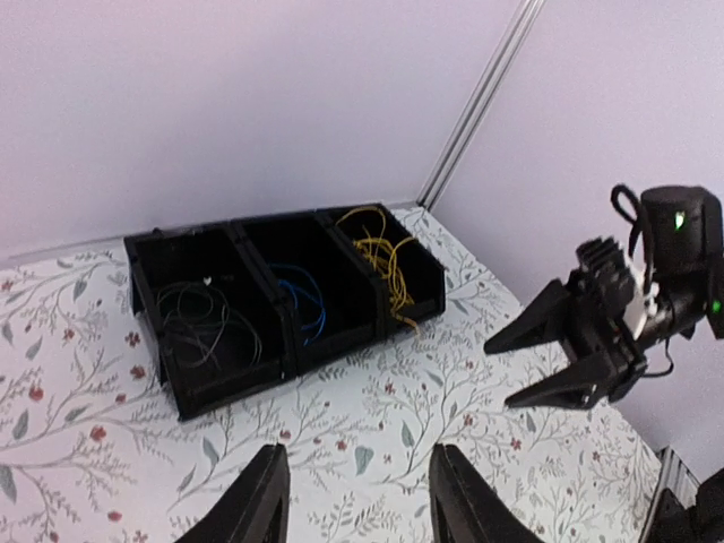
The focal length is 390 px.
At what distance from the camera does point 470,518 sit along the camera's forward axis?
0.201ft

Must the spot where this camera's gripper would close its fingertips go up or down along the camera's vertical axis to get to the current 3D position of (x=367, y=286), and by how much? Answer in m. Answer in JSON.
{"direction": "up", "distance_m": 0.029}

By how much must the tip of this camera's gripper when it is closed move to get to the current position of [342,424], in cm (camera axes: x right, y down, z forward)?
(-1.7, 10.7, 27.2)

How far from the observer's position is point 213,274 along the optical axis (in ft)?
1.423

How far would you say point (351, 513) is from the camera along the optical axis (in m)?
0.298

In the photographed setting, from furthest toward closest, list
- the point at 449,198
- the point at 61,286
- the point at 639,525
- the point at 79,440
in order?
the point at 449,198 → the point at 639,525 → the point at 61,286 → the point at 79,440

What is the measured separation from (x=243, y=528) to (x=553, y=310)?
0.273 meters

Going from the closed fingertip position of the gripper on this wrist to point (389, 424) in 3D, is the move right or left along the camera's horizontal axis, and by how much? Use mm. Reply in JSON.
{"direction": "right", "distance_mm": 33}

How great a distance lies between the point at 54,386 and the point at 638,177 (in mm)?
824

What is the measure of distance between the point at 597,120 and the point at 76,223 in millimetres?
804

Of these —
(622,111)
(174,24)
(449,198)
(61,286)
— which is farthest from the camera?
(449,198)

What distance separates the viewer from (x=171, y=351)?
274 mm

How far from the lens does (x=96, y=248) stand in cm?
41.8

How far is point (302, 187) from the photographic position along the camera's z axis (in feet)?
1.983

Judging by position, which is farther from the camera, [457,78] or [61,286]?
[457,78]

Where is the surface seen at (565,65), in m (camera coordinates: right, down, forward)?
(0.372, -0.363, 0.562)

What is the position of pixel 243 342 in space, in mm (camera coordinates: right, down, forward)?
(-121, 80, 391)

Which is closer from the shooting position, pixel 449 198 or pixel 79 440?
pixel 79 440

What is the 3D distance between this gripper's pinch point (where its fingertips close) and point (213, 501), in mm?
251

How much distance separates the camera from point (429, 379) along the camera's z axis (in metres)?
0.453

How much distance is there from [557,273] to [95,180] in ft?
2.450

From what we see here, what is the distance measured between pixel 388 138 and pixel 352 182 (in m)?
0.101

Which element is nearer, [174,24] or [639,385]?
[174,24]

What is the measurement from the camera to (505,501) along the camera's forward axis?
35.3cm

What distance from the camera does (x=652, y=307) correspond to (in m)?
0.230

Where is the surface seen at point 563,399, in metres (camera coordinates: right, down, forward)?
(0.157, 0.102, 0.254)

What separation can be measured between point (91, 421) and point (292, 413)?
0.194 meters
